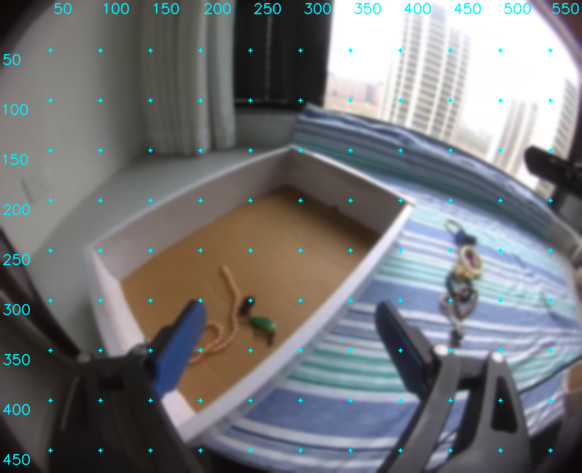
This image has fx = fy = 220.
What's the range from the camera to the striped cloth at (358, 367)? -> About 25.3 cm
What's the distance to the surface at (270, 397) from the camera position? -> About 22.1 cm
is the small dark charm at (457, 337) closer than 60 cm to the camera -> Yes
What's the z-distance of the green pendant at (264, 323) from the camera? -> About 28.8 cm
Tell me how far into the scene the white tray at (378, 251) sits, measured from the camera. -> About 26.9 cm
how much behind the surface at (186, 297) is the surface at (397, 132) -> About 28.5 cm
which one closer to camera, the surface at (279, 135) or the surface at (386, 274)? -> The surface at (386, 274)
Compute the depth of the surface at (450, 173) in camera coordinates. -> About 57.8 cm
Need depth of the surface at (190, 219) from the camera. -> About 39.0 cm
